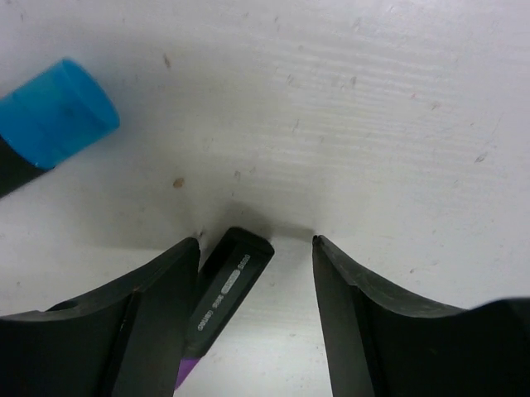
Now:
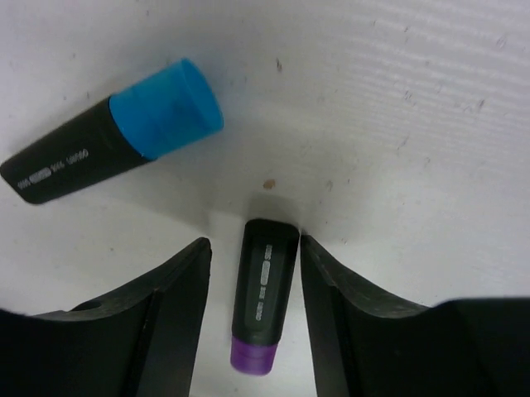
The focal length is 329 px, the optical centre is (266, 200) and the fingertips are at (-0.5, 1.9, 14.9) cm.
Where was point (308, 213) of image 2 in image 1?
[224, 207]
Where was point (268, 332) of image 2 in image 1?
[203, 344]
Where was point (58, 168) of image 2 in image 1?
out of view
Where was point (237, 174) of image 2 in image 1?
[144, 177]
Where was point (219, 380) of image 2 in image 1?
out of view
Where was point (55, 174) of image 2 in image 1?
out of view
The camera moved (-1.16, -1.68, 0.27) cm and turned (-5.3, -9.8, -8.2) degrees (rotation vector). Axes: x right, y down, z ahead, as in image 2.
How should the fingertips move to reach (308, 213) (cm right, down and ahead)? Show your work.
Same point in image 1: (224, 207)
Lens distortion: small
Corrected for the turn = (224, 207) rotated by (5.3, 9.8, 8.2) degrees = (282, 175)
Shift in y = 175 - 213 = -38 px
Pixels from centre = 175 - 200 = -25 px
Depth = (focal length × move down - pixels from centre × move ahead) / shift = (329 × (-1.68) - (-25) × 0.27) / (-38) = (-552.72 - (-6.75)) / (-38) = -545.97 / (-38) = 14.4 cm
Right of the camera = (x - centre x) × depth / focal length = (308 - 266) × 14.4 / 329 = 1.8 cm
Down from the camera = (y - centre y) × depth / focal length = (213 - 200) × 14.4 / 329 = 0.6 cm
From the fingertips = (right, down, depth) - fingertips = (1.8, 0.6, 14.4) - (-0.5, 1.9, 14.9) = (2.3, -1.3, -0.5) cm
If I closed now, would that point be between the fingertips? maybe
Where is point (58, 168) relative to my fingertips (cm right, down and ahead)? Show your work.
Same point in image 1: out of view, so can't triangulate
Depth by eye ≈ 13.1 cm
Right of the camera = (x - centre x) × depth / focal length = (58 - 266) × 13.1 / 329 = -8.3 cm
Down from the camera = (y - centre y) × depth / focal length = (168 - 200) × 13.1 / 329 = -1.3 cm
From the fingertips = (right, down, depth) - fingertips = (-8.3, -1.3, 13.1) - (-0.5, 1.9, 14.9) = (-7.8, -3.2, -1.8) cm
If I closed now, would that point be between the fingertips? no
